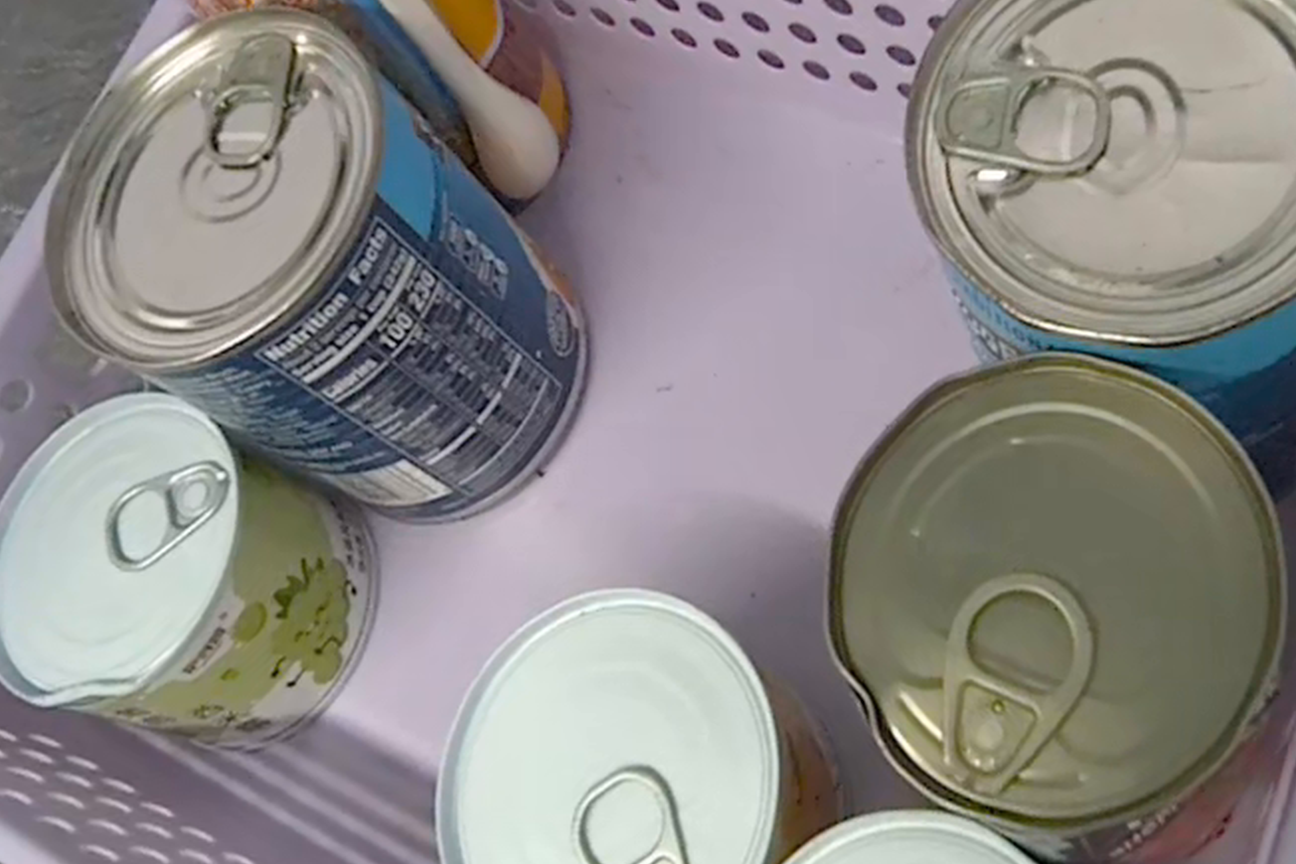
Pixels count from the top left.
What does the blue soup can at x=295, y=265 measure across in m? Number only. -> 0.077
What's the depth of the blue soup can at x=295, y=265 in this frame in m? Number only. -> 0.279
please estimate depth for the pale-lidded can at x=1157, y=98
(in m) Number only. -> 0.238
